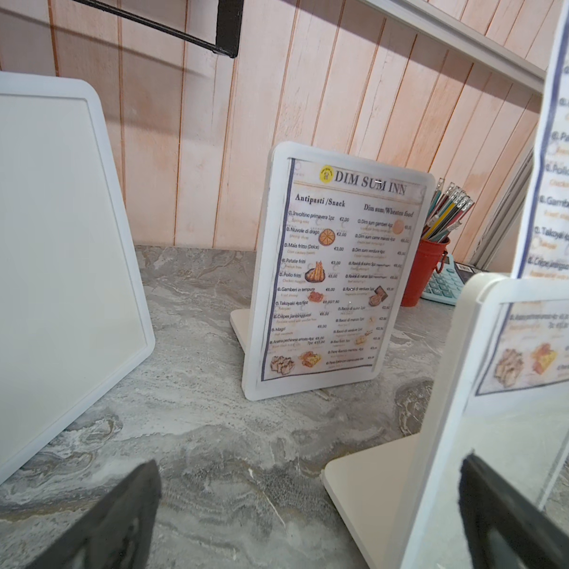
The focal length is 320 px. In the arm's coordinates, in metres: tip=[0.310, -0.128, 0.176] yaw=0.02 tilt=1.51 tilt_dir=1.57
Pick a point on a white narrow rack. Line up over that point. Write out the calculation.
White narrow rack: pixel (516, 419)
Where the gripper would land: below the picture
Offset right in the picture: about 0.120 m
Offset up in the picture: about 0.058 m
Picture right, in the arm's axes = (cos(yaw), sin(yaw)) = (cos(0.02), sin(0.02)) = (1.000, 0.020)
Picture up, in the arm's axes = (-sin(yaw), cos(yaw)) = (-0.020, 1.000)
Move = offset right * picture right + offset up * picture up = 0.120 * (1.000, 0.020) + 0.058 * (-0.020, 1.000) = (0.119, 0.060) m
Goal = tip + move = (0.310, -0.128) + (0.119, 0.060) = (0.429, -0.068) m
Length of the move = sqrt(0.119^2 + 0.060^2) = 0.133 m
Lined up already (within 0.02 m)? 0.133 >= 0.02, so no
